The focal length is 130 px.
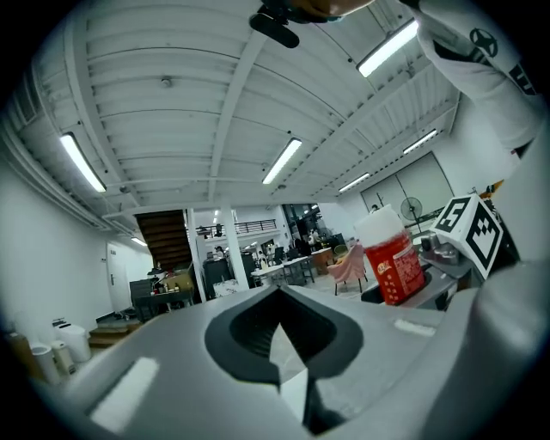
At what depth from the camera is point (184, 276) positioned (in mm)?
2070

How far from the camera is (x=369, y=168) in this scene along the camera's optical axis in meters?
3.559

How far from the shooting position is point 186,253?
3.448 metres

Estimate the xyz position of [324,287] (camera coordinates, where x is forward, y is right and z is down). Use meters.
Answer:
(2.738, 1.138, 1.561)

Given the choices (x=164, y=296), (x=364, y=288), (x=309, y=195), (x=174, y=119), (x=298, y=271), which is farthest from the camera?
(x=309, y=195)

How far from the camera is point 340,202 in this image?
195.89 inches

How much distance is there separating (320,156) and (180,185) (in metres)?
2.889

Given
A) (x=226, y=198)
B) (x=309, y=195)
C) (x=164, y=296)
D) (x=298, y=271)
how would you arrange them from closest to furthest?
(x=164, y=296) → (x=226, y=198) → (x=298, y=271) → (x=309, y=195)

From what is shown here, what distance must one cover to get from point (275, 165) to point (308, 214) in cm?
312.3

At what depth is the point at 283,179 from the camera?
10.525ft

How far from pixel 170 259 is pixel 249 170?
3.465m

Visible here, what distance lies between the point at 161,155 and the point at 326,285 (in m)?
4.097

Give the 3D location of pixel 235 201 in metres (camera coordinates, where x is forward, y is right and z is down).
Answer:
(3.280, -1.039, -0.507)

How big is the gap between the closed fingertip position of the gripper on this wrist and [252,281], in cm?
320.5

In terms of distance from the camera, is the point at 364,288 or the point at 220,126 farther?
the point at 364,288

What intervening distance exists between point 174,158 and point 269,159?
1.673m

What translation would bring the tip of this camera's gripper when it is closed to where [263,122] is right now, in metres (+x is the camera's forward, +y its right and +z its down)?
(1.455, -0.182, -1.443)

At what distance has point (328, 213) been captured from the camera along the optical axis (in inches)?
200.68

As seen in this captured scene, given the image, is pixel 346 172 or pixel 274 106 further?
pixel 346 172

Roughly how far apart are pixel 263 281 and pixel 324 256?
200.6cm

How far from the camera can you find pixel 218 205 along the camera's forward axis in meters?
3.040

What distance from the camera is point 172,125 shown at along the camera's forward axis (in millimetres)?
1130

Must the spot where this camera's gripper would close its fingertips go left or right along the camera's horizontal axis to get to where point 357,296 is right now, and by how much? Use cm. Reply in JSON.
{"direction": "right", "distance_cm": 132.7}

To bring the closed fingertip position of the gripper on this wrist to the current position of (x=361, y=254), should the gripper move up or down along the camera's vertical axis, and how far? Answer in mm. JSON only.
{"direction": "down", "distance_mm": 516}

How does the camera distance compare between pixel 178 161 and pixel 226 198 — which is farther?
pixel 226 198

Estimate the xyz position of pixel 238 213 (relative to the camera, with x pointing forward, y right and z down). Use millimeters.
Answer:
(5022, -1478, -293)

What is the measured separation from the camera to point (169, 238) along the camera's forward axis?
10.251 feet
